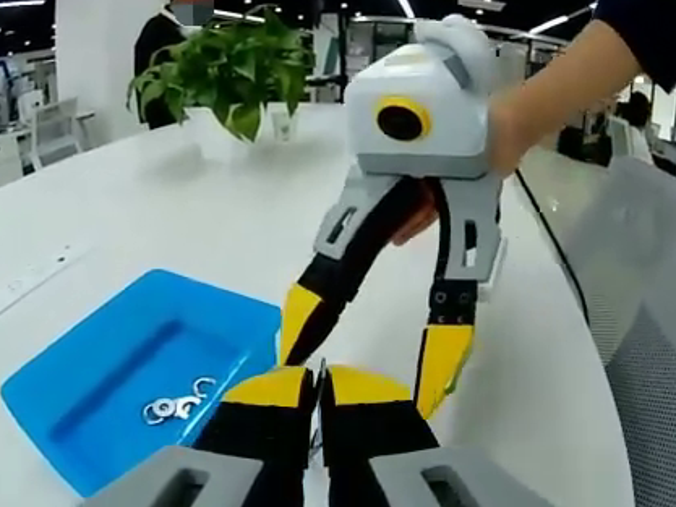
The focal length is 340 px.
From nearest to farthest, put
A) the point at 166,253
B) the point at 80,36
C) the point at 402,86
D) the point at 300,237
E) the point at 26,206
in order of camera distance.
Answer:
the point at 402,86 → the point at 166,253 → the point at 300,237 → the point at 26,206 → the point at 80,36

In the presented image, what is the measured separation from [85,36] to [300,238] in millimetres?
3326

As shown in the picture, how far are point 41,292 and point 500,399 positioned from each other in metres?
0.447

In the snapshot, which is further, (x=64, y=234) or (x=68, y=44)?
(x=68, y=44)

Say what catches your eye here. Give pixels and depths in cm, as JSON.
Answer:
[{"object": "potted plant", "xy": [234, 76], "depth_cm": 55.1}]

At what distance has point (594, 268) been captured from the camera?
0.335m

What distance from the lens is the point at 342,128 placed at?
1.068 metres

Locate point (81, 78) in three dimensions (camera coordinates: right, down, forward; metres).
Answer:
(-2.348, -1.545, 2.173)

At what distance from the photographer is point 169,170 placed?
0.645 meters

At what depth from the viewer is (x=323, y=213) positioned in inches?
18.89

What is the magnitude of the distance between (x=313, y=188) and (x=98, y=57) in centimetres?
296.3

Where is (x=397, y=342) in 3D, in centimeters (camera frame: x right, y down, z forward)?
(4.9, 7.2, 26.7)

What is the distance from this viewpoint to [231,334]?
0.241m

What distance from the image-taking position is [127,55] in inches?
88.72

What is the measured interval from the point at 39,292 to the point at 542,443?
477 mm

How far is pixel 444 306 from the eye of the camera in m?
0.152

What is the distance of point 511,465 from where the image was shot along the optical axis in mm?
164

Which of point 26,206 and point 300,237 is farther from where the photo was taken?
point 26,206
